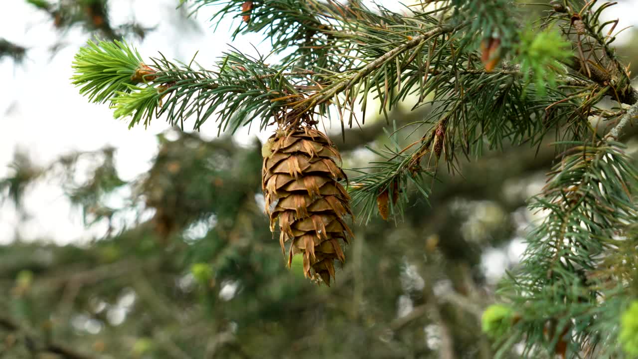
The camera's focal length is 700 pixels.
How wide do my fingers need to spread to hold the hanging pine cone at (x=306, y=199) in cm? Maybe 3.6 centimetres.
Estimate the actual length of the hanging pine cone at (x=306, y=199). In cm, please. Roughly 7.2 centimetres.
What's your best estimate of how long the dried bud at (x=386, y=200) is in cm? It comes to about 1.9 centimetres.
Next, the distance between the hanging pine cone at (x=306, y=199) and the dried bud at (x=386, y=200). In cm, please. Approximately 4.9 centimetres.
